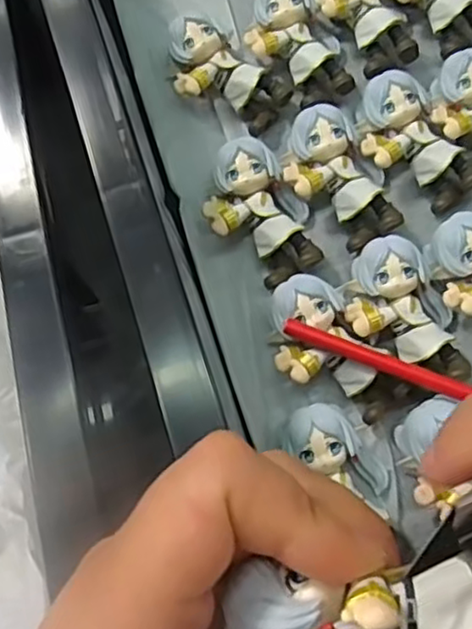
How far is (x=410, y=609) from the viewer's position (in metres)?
0.131

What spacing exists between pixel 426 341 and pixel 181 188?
0.402ft

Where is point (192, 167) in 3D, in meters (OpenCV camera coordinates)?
(-0.019, -0.065, 0.296)

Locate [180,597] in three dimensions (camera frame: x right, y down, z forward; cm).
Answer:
(-1.0, 4.9, 12.0)

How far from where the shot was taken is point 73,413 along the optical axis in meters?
0.193

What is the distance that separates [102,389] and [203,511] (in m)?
0.082

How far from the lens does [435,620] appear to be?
0.424 ft

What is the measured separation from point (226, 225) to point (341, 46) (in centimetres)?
11.2

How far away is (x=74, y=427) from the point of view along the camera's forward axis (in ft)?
0.630

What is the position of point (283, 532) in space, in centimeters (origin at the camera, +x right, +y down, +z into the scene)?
(0.9, 4.0, 12.7)

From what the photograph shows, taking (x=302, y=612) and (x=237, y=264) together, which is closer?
(x=302, y=612)

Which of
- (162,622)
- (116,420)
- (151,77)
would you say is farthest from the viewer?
(151,77)

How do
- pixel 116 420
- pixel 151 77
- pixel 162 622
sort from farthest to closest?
pixel 151 77 > pixel 116 420 > pixel 162 622

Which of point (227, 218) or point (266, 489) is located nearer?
point (266, 489)

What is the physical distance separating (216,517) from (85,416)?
3.19 inches

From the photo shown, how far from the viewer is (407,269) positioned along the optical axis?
0.259 m

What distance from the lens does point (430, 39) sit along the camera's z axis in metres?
0.306

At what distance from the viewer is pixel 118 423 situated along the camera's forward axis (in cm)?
19.3

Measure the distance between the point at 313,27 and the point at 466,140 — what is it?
0.090m

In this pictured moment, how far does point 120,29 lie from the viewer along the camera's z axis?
0.318 meters

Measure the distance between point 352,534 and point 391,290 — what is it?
0.141 meters

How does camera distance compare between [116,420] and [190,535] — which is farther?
[116,420]

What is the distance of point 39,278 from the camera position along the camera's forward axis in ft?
0.664
